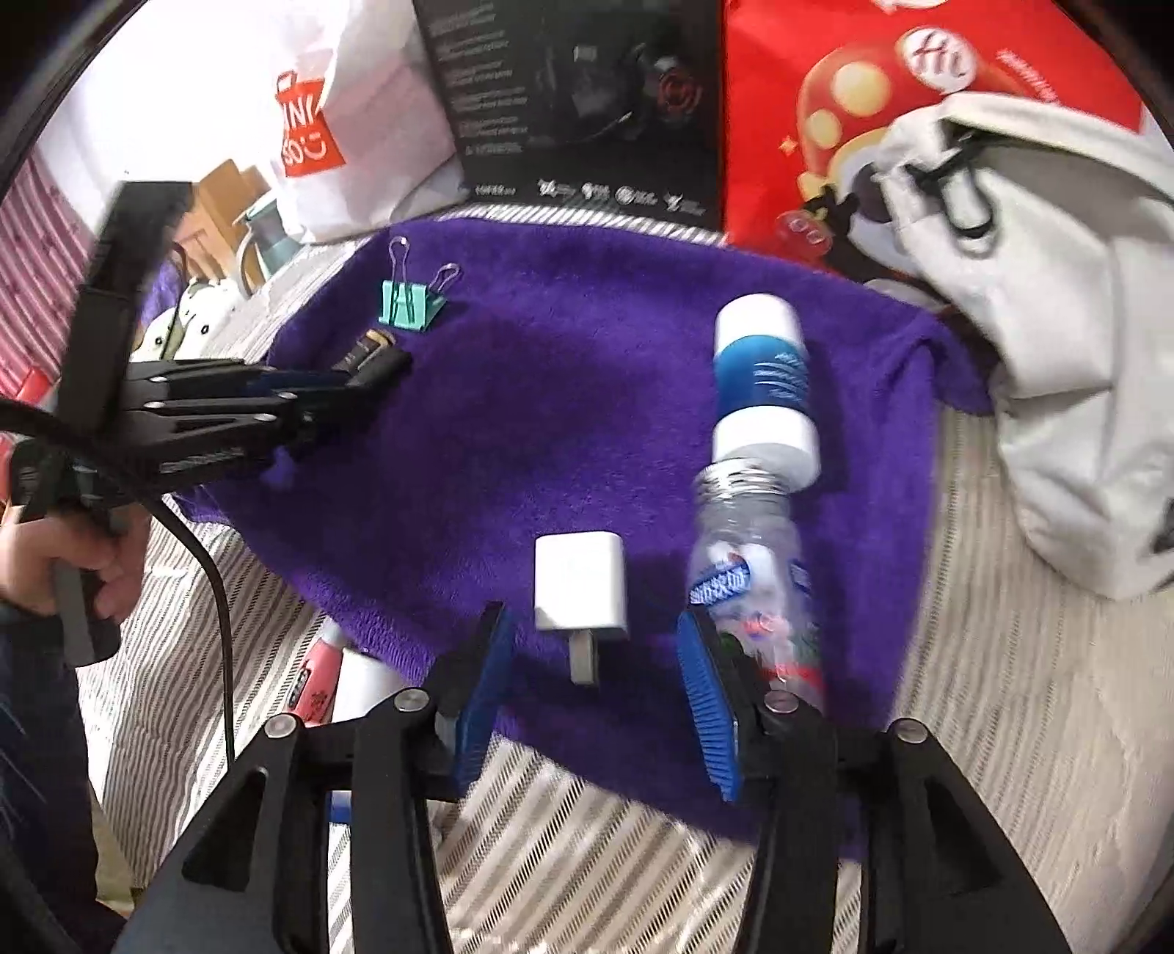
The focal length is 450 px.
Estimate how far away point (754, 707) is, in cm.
7.4
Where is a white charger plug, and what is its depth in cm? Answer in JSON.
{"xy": [578, 583], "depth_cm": 12.6}
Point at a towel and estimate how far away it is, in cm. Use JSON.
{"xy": [559, 411], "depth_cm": 18.8}
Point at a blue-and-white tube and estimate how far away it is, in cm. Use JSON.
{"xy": [763, 389], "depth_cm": 13.8}
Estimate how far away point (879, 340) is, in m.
0.157
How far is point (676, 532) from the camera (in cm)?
15.6
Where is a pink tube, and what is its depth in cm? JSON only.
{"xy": [316, 676], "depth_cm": 13.8}
